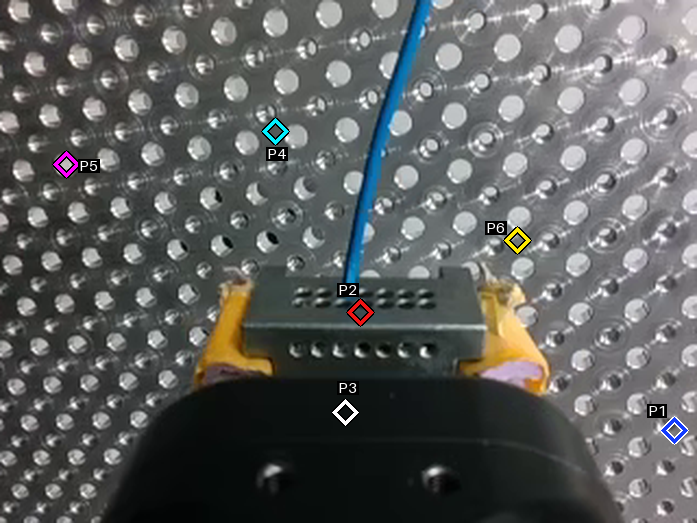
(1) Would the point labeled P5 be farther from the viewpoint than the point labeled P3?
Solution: yes
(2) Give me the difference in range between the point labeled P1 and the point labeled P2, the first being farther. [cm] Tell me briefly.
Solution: Estimated 13.7cm.
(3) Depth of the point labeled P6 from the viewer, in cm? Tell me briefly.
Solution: 24.6cm or so.
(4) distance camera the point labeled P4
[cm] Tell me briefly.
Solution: The point labeled P4 sits about 25.3cm away.
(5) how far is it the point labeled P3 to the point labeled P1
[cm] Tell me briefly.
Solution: Just about 22.3cm.
